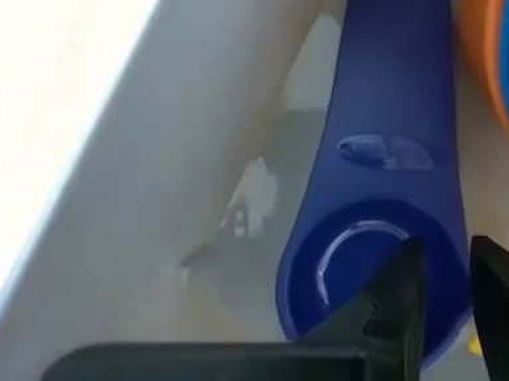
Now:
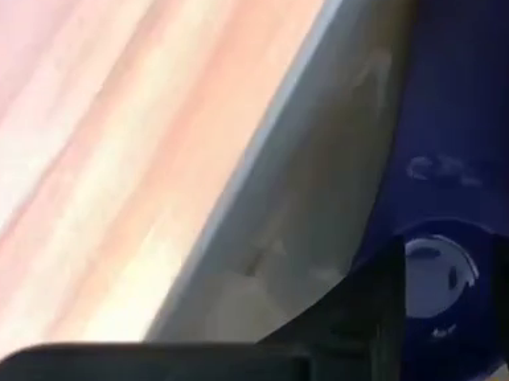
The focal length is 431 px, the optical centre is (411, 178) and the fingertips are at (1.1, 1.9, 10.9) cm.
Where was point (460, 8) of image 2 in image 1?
[393, 0]
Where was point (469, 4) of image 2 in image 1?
out of view
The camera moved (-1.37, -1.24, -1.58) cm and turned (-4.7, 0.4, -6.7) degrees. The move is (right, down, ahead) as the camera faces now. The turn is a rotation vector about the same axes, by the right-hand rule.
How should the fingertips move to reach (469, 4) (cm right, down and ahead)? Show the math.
In image 1: out of view, so can't triangulate
Depth ≈ 13.0 cm
Right of the camera = (x − centre x) × depth ÷ focal length = (469 − 411) × 13.0 ÷ 431 = 1.7 cm
Down from the camera = (y − centre y) × depth ÷ focal length = (4 − 178) × 13.0 ÷ 431 = -5.2 cm
Offset = (right, down, depth) − fingertips = (1.7, -5.2, 13.0) − (1.1, 1.9, 10.9) = (0.6, -7.1, 2.1) cm
Between the fingers? no
